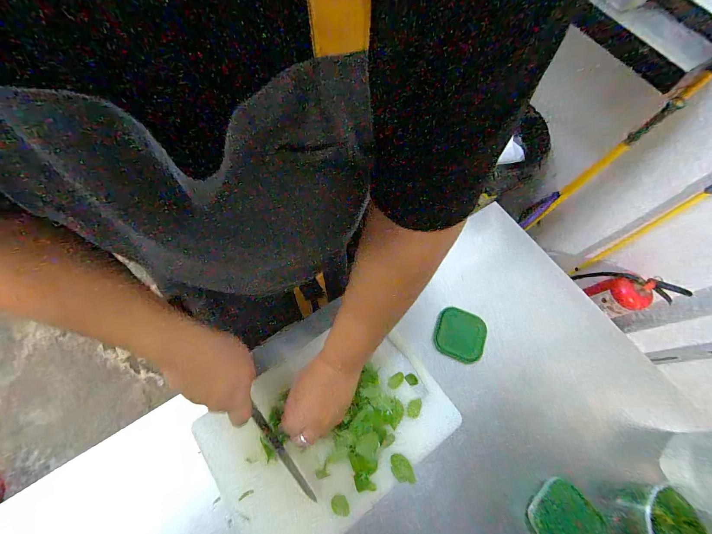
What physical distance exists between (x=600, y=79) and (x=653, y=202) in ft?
1.461

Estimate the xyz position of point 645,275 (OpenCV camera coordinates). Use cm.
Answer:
(100.0, 2.8, 109.8)

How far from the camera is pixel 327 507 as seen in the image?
43.7cm

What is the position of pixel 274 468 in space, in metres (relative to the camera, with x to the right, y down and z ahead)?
(-0.116, 0.286, 0.451)

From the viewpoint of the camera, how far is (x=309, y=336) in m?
0.425

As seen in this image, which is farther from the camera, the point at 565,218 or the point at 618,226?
the point at 565,218

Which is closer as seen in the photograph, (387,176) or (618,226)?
(387,176)

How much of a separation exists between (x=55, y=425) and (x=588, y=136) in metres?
1.932

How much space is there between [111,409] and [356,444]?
1041 mm

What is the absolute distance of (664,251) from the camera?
1.035 metres

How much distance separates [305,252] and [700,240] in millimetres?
1189

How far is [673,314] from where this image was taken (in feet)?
3.518

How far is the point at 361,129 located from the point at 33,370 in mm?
1432

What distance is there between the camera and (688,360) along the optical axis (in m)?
1.104

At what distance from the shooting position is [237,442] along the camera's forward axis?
1.482 ft

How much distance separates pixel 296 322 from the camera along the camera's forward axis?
0.411 metres

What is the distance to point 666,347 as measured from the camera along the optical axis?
1149 millimetres

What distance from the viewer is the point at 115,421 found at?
3.456 feet

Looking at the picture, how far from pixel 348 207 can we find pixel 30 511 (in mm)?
577

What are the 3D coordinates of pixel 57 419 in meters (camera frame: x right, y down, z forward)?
(-0.965, 0.491, 1.026)

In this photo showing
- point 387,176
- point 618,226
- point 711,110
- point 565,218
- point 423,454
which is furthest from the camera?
point 565,218

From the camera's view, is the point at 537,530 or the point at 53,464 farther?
the point at 53,464

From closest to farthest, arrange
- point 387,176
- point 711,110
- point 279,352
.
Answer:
point 387,176
point 279,352
point 711,110
